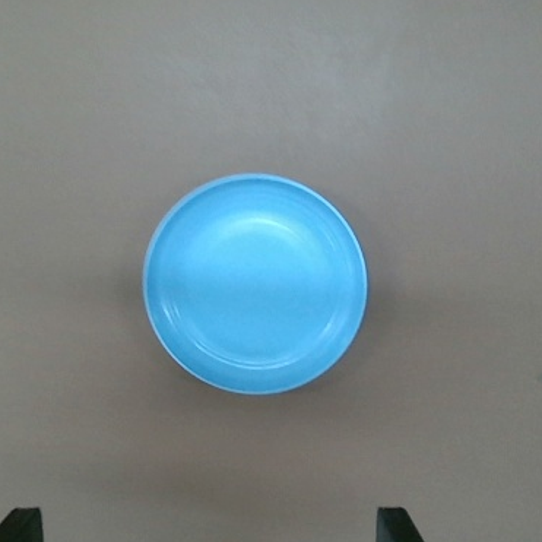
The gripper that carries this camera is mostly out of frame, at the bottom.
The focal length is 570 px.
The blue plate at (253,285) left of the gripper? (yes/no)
No.
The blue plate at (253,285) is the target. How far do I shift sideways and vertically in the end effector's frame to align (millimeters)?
Go 15 mm to the right and 49 mm up.
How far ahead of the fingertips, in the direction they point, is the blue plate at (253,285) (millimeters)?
Still 360 mm.
